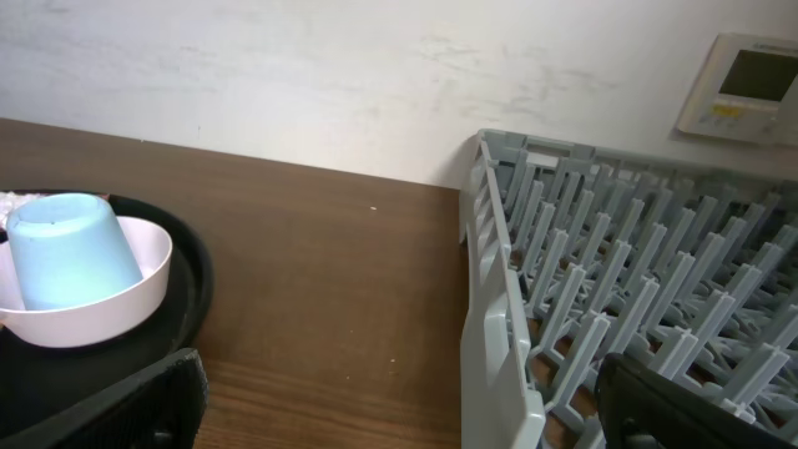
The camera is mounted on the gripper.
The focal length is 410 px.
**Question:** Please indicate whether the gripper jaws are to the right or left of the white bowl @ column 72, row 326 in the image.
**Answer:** Right

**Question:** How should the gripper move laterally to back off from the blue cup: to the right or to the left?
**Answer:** Right

